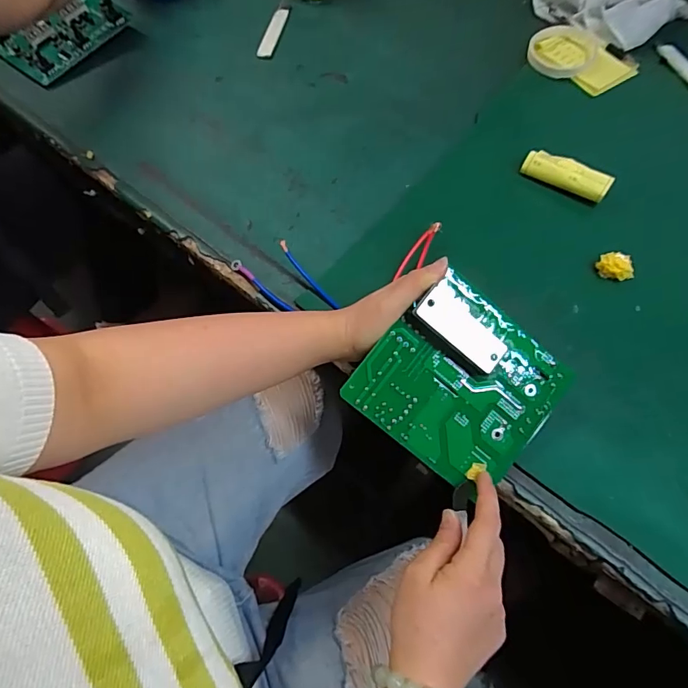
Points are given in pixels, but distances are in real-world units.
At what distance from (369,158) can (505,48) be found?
291 millimetres

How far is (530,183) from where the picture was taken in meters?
0.55

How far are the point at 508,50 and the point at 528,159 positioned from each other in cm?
23.6

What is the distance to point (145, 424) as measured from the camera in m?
0.36

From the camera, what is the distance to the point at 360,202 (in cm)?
54.1

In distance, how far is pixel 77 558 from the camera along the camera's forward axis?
0.21 meters

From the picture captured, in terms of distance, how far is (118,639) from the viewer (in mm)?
210

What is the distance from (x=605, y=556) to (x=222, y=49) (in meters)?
0.77

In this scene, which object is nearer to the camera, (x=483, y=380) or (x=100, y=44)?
(x=483, y=380)

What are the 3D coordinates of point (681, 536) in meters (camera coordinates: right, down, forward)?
(0.279, 0.159, 0.385)

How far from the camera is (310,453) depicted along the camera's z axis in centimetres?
52.6

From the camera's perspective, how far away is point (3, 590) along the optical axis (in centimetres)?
18.4

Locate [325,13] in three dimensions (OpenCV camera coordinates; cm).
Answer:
(-2.9, -51.1, 72.3)

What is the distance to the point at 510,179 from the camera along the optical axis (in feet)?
1.79

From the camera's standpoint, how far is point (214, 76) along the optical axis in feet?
2.12

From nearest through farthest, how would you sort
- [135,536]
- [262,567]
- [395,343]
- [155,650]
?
[155,650]
[135,536]
[395,343]
[262,567]

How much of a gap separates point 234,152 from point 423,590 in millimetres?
519

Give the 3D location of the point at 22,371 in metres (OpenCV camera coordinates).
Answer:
(-0.190, 0.016, 0.276)

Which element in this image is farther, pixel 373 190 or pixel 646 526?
pixel 373 190

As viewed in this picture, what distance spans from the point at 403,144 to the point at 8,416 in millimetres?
509

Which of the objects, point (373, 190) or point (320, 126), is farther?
point (320, 126)

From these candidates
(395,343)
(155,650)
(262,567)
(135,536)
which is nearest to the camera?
(155,650)

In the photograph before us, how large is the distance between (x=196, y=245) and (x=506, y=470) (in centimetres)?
39.0
